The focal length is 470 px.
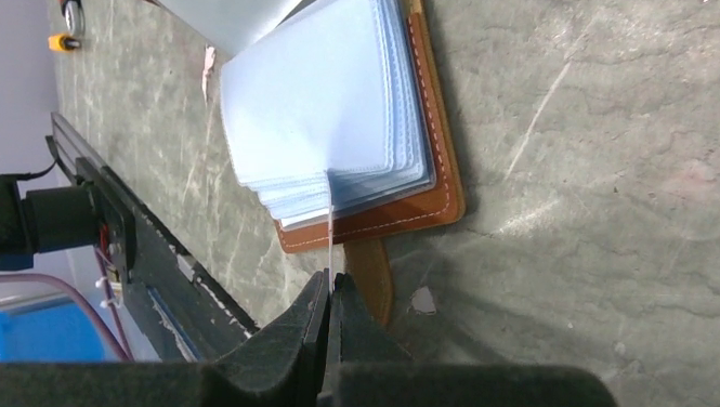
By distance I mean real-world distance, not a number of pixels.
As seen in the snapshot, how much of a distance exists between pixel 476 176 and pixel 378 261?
47 mm

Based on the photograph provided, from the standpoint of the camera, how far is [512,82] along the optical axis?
0.385 ft

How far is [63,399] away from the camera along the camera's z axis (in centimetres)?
3.1

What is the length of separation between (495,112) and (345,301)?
61mm

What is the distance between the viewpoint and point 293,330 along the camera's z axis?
0.304 feet

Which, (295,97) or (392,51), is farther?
(295,97)

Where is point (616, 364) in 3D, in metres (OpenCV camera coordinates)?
(0.058, 0.037, 0.106)

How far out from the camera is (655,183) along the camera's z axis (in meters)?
0.096

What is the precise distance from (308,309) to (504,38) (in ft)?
0.265

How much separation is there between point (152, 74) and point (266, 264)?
18.1cm

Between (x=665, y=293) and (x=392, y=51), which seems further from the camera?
(x=392, y=51)

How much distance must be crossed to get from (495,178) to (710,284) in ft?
0.170

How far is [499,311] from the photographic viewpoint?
5.06 inches

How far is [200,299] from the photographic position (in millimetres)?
309

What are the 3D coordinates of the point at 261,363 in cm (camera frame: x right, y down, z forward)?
(-1.6, 2.6, 7.6)

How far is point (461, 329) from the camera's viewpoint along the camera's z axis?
0.457 feet

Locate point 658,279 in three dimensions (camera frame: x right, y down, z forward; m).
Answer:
(0.062, 0.016, 0.097)

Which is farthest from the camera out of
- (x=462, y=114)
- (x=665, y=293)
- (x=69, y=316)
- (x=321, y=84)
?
(x=69, y=316)

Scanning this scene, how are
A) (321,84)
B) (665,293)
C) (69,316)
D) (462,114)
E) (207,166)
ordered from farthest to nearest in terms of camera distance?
(69,316), (207,166), (321,84), (462,114), (665,293)

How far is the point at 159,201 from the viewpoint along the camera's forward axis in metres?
0.353

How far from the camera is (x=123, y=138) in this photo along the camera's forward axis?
40.3 cm

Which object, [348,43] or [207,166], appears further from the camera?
[207,166]
